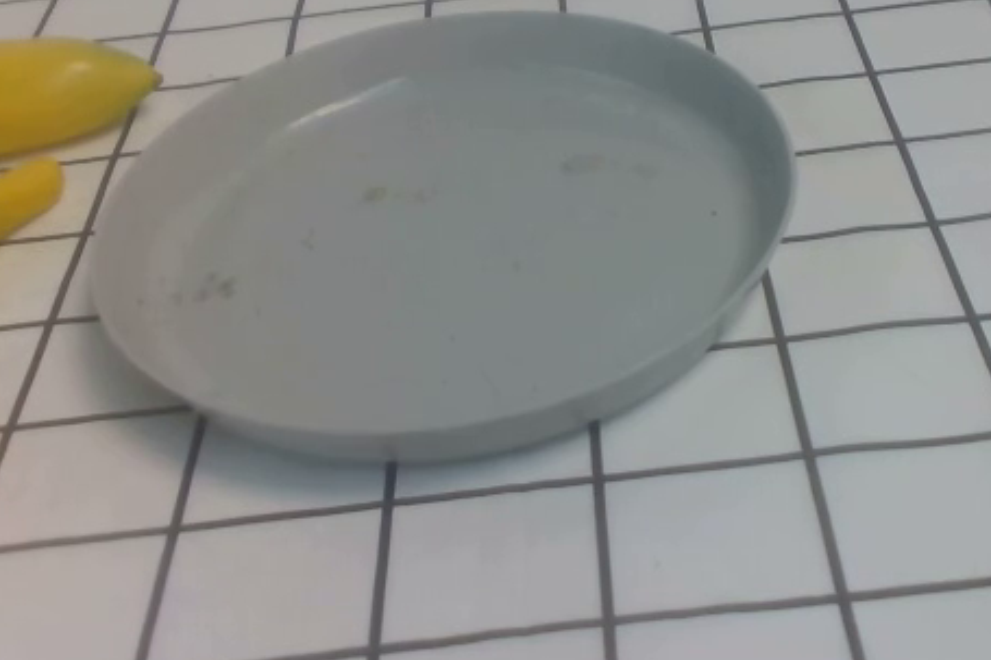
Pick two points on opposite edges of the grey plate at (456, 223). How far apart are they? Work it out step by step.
Actual size ≈ 18.4 cm
Edge pixels: (97, 308), (793, 169)
Size in the image = sqrt((793 - 97)^2 + (308 - 169)^2) = 710 px
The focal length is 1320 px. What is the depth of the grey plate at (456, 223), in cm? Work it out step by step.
Distance = focal length * actual size / size in the image = 1320 * 18.4 / 710 = 34.2 cm
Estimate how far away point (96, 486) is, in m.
0.311
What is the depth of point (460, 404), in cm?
31.7
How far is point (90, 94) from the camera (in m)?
0.416
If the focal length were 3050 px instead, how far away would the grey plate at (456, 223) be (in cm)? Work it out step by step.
Distance = focal length * actual size / size in the image = 3050 * 18.4 / 710 = 79.0 cm
